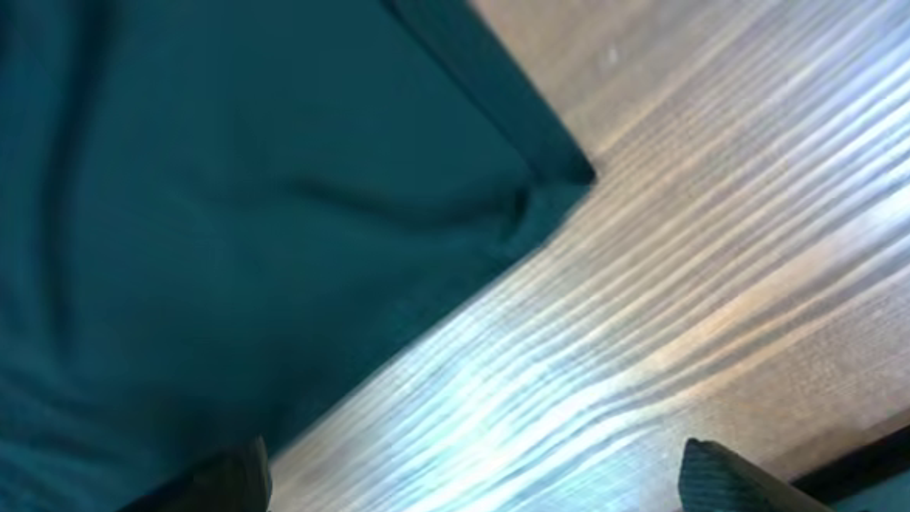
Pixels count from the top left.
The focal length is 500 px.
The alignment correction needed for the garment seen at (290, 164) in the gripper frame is 10.8 cm left and 1.4 cm up.
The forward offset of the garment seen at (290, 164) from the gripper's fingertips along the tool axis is 20.0 cm.
